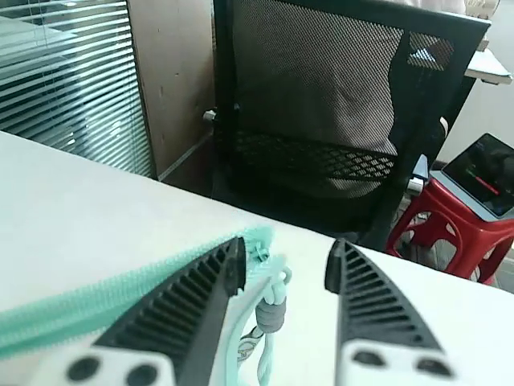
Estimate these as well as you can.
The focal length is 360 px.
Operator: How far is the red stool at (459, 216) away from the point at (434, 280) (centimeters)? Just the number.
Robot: 75.7
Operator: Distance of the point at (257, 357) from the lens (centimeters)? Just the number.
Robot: 30.8
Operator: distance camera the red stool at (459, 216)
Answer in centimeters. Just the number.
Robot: 106.1
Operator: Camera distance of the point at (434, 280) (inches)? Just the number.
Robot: 16.0
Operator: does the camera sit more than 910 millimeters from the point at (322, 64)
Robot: no
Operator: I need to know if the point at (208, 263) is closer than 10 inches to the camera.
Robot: yes
